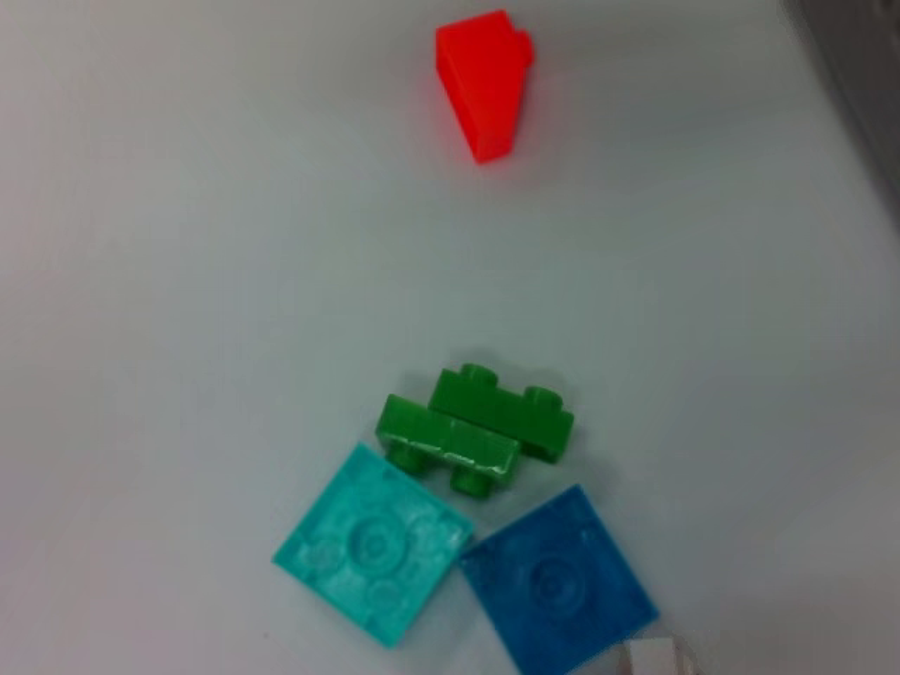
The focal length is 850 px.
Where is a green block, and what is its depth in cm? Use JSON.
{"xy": [532, 418], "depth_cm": 18.5}
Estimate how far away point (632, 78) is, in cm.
22.7
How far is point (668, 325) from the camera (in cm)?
20.5
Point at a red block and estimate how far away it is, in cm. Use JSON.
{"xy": [485, 55], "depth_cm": 20.8}
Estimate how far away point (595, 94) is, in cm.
22.5
